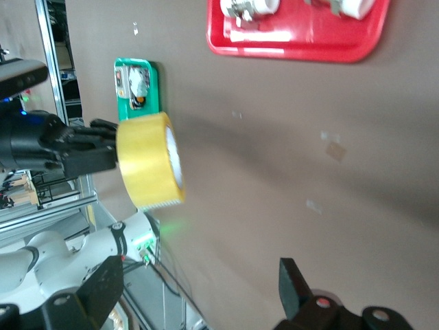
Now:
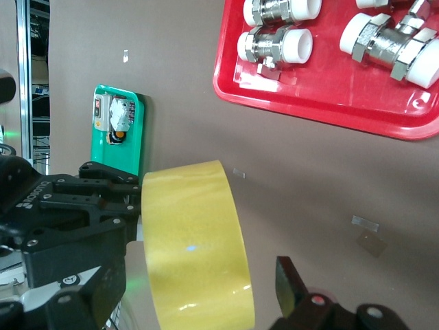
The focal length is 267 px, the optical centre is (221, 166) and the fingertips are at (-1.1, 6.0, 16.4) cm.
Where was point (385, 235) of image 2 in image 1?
[345, 142]
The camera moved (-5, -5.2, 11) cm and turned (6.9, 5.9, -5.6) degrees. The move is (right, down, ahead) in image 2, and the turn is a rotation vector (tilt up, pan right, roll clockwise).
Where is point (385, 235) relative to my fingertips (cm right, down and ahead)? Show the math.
Same point in image 1: (345, 142)
Lens distortion: small
With the camera's turn undone = (345, 142) rotated by (-6.9, -5.9, 5.6) degrees = (313, 185)
Disparity in x = 313 - 385 = -72 px
Pixels from centre = 313 - 221 = 92 px
Depth = (focal length * move right - pixels from centre * move ahead) / disparity = (267 * (-5) - 92 * 11) / (-72) = (-1335 - 1012) / (-72) = -2347 / (-72) = 32.6 cm
Right of the camera ~ 20.4 cm
Down from the camera ~ 8.6 cm
Offset = (right, down, depth) - fingertips = (20.4, 8.6, 32.6) - (-1.1, 6.0, 16.4) = (21.5, 2.6, 16.2) cm
Between the fingers? no
